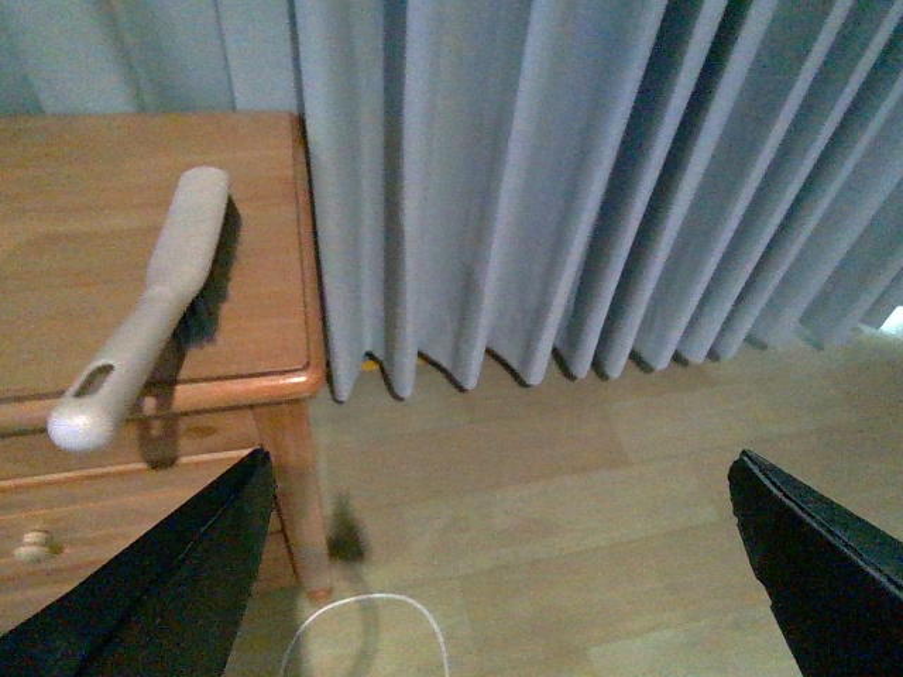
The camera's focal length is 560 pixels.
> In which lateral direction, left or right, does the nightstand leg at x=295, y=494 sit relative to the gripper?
left
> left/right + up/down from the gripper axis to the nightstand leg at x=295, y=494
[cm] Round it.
15 centimeters left and 30 centimeters down
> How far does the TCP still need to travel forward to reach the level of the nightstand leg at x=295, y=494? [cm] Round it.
29 centimeters
